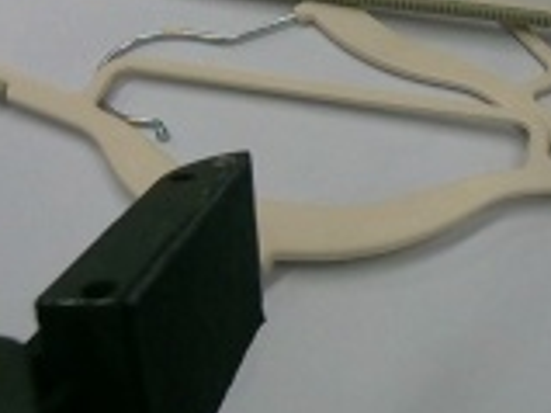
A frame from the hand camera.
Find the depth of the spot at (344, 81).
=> 26.7 centimeters
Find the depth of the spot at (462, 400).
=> 19.0 centimeters
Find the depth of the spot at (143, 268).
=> 7.7 centimeters
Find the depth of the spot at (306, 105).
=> 26.2 centimeters
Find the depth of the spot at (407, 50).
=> 27.2 centimeters
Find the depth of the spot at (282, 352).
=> 20.6 centimeters
